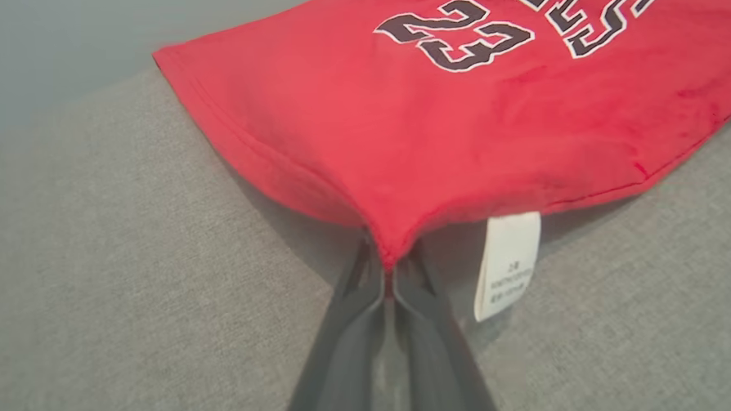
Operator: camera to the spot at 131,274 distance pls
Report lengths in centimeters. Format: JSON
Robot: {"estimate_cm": 19.9}
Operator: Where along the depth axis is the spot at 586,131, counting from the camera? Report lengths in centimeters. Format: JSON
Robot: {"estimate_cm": 18.1}
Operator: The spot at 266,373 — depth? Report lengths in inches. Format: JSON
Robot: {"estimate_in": 6.5}
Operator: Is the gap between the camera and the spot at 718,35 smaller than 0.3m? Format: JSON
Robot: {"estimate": true}
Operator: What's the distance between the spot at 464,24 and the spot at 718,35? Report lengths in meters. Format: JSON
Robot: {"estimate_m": 0.144}
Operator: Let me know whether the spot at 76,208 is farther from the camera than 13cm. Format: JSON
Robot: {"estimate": true}
